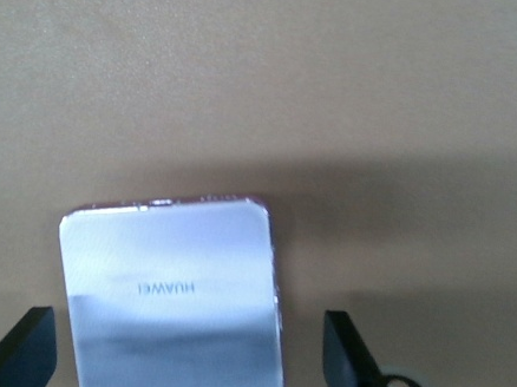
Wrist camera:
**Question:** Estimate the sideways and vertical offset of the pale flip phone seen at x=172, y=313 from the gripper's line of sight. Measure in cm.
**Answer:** left: 0.6 / up: 0.7

